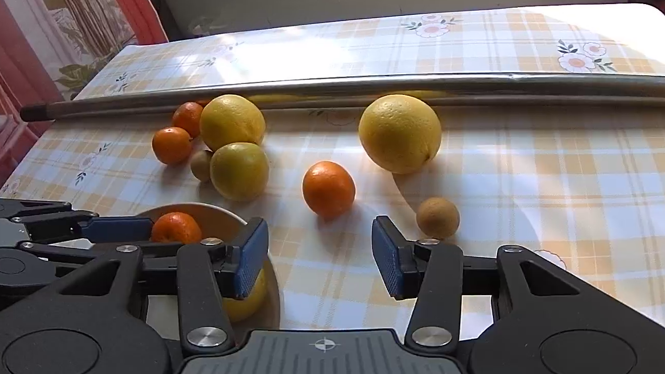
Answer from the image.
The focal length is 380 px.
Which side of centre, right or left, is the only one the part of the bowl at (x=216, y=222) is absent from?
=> right
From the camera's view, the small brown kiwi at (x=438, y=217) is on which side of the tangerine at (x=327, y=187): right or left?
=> right
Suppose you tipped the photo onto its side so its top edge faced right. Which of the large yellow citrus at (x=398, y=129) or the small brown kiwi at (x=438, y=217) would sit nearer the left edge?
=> the small brown kiwi
